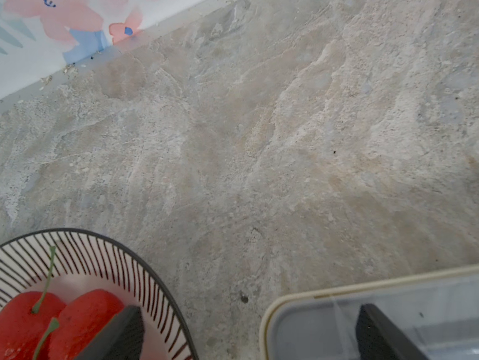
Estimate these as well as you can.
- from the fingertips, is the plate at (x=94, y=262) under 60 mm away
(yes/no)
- no
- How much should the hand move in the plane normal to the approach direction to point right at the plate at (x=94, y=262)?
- 92 mm left, then 38 mm down
